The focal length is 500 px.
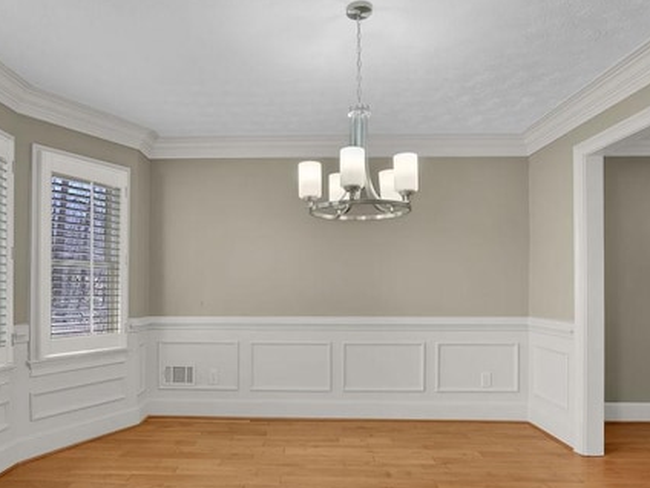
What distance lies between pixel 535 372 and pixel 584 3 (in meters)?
3.40

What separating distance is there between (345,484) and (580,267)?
8.48 ft

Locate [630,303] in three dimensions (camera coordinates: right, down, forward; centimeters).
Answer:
(304, 60, 526)

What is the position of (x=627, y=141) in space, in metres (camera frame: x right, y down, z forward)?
(2.23, -0.75, 3.97)

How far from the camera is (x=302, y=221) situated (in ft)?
17.0

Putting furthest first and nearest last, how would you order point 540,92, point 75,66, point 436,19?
1. point 540,92
2. point 75,66
3. point 436,19

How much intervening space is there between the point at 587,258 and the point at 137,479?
3869 millimetres

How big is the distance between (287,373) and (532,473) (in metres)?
2.36

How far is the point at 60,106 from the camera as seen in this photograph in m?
4.04

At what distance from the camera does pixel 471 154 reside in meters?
5.29

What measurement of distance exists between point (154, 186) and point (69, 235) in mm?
1215

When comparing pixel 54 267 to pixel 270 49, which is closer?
pixel 270 49

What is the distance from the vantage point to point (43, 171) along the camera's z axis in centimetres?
393

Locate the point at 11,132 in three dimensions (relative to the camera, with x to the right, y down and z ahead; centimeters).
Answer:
(-239, -84, 371)

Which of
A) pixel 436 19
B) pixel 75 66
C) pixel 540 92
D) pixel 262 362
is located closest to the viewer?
pixel 436 19

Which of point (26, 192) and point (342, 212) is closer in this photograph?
point (342, 212)

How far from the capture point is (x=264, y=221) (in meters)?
5.17

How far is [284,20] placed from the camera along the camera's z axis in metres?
2.88

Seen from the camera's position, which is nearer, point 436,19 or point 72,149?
point 436,19

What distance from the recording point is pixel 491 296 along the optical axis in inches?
205

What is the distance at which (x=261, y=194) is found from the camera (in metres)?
5.18

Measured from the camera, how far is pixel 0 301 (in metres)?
3.46

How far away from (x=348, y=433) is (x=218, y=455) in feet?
4.15
